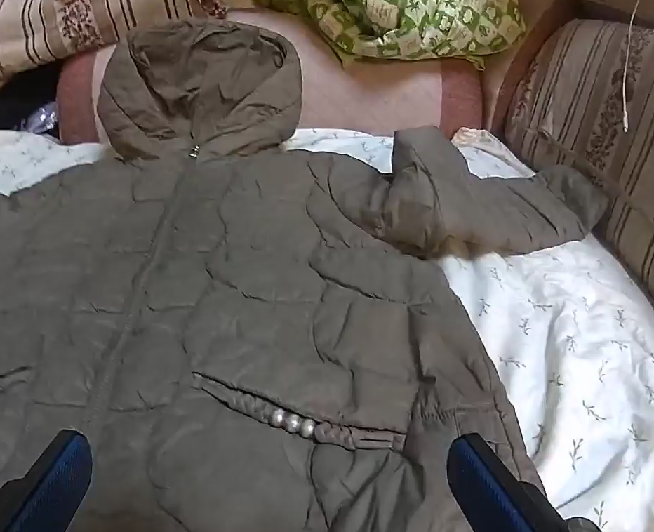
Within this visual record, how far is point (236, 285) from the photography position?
306 mm

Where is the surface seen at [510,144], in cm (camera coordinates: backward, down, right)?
(-74.6, -23.3, 35.1)

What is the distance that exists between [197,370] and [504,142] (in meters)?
0.717

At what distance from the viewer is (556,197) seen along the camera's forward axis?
49.9cm

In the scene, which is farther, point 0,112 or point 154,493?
point 0,112

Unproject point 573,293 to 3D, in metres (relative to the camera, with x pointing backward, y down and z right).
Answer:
(-0.367, 0.020, 0.239)

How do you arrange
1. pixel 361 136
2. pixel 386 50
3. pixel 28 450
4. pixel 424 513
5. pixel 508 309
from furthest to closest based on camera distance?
pixel 361 136
pixel 386 50
pixel 508 309
pixel 28 450
pixel 424 513

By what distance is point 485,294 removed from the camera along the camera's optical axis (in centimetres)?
37.4

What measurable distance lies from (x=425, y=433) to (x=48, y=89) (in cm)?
87.4

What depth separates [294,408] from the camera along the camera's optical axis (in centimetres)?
24.6

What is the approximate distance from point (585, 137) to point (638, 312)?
339 mm

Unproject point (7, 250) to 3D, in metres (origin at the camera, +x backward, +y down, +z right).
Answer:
(-0.333, -0.023, -0.305)

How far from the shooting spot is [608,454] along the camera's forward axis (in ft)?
0.742

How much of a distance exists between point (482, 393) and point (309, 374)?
0.359ft

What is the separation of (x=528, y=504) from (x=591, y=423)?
22.7cm

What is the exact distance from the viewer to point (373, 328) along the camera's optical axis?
0.293m

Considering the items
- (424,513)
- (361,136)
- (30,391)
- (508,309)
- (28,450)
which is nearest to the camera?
(424,513)

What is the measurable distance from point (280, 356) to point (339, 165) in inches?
8.70

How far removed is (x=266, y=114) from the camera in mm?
578

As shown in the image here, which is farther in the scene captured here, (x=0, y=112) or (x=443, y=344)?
(x=0, y=112)

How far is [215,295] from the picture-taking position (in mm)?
296

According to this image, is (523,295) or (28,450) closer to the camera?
(28,450)

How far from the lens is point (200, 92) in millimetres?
570
